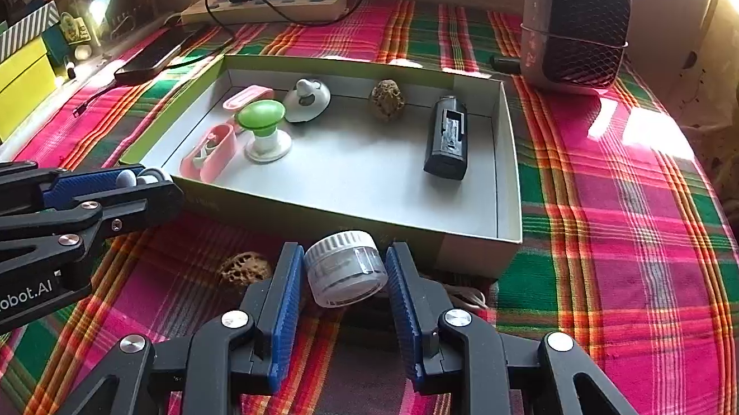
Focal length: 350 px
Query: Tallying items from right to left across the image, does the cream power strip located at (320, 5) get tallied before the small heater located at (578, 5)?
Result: no
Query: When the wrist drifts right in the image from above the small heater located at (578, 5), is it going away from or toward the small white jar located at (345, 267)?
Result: away from
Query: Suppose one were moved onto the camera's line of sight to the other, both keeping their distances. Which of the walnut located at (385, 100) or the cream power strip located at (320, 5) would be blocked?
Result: the cream power strip
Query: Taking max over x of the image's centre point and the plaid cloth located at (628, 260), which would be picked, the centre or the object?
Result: the object
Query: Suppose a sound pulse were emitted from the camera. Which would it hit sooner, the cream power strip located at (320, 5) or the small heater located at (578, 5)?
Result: the small heater
